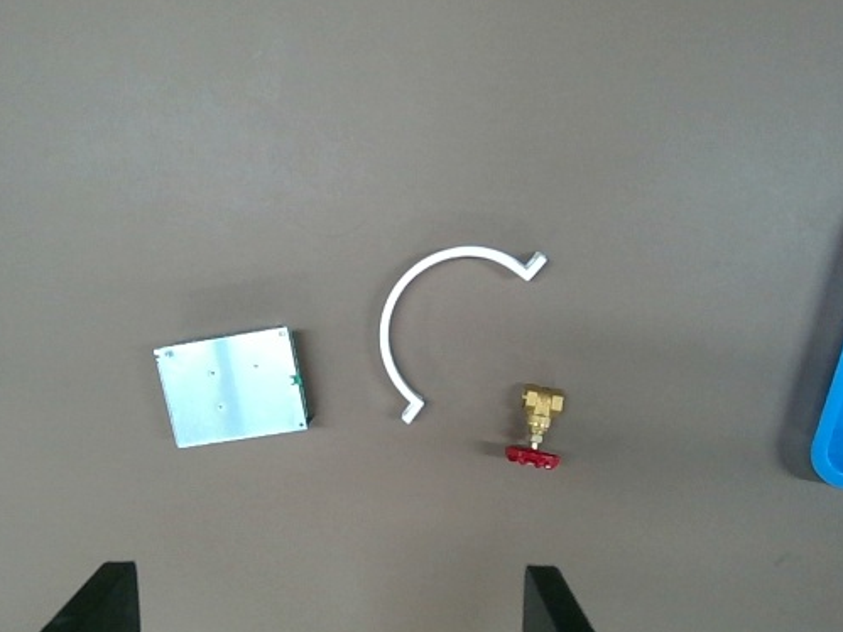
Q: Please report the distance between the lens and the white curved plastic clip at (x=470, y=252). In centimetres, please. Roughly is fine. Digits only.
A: 60
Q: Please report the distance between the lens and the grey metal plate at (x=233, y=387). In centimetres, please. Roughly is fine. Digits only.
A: 61
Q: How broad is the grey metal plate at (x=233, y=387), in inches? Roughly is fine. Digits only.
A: 5
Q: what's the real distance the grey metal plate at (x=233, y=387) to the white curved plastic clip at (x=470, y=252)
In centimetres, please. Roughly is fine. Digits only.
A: 25
